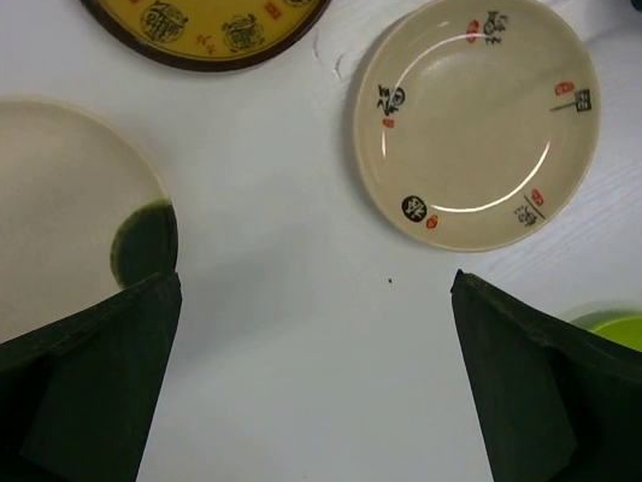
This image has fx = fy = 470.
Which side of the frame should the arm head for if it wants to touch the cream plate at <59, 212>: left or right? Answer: left
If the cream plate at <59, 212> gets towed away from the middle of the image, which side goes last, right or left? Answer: right
